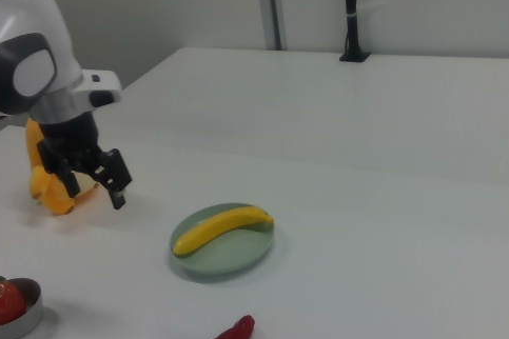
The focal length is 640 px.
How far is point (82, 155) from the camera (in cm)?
93.2
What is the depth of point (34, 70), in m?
0.769
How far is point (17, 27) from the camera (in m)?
0.766
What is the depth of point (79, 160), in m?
0.935
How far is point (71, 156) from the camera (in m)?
0.947
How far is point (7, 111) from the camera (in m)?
0.764
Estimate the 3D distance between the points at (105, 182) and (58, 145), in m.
0.088
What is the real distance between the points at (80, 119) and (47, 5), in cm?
16.3
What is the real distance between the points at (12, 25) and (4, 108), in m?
0.100
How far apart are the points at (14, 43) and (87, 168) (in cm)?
23.5
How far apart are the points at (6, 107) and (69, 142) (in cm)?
14.6
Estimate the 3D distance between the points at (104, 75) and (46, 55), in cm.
12.5
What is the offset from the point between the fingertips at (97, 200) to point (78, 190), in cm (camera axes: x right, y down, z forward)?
-3.6, -1.7, 2.1
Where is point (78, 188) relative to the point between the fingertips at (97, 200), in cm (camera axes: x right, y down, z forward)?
-3.6, -1.8, 2.0
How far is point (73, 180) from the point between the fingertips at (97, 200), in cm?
5.1
